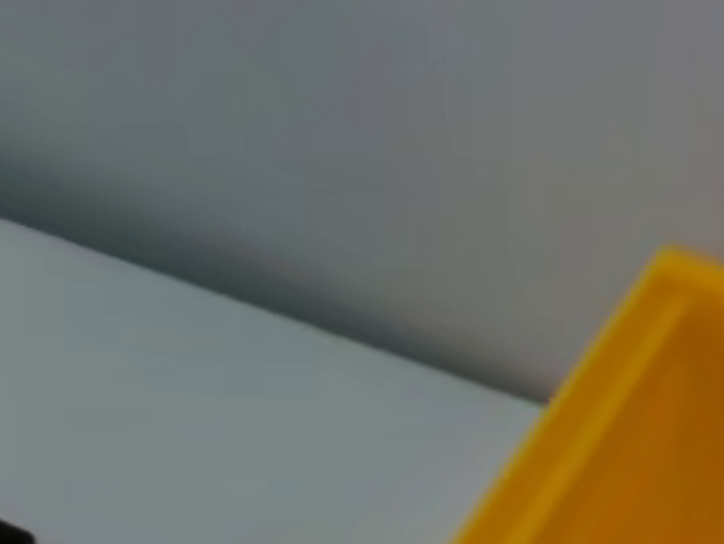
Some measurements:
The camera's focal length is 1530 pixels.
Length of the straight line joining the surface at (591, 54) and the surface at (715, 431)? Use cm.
10.2 cm

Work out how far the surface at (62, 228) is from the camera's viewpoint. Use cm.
53.4 cm

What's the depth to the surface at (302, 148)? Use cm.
46.0 cm

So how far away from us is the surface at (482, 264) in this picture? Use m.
0.450 m

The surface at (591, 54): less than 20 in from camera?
Yes

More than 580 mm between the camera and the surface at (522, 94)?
No

